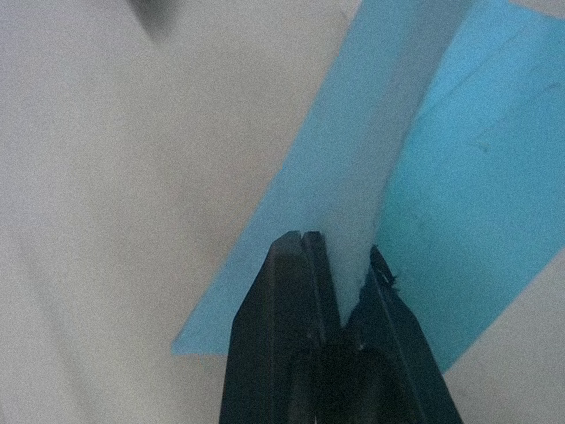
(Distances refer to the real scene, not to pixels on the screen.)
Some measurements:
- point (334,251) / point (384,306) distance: 16 mm
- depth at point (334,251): 75 mm
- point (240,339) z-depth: 63 mm
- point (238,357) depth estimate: 61 mm
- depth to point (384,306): 63 mm
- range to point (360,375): 58 mm
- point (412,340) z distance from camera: 59 mm
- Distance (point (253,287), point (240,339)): 11 mm
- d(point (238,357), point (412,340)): 30 mm
